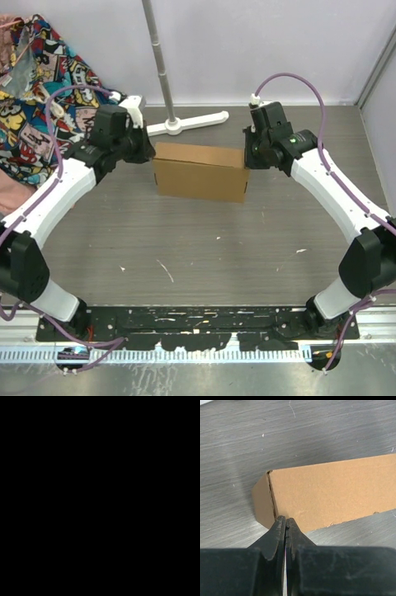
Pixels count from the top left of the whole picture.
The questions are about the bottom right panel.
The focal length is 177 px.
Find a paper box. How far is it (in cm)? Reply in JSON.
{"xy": [359, 492], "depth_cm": 18.1}
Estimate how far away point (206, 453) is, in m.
0.313
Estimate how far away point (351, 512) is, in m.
0.175
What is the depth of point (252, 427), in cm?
33.8
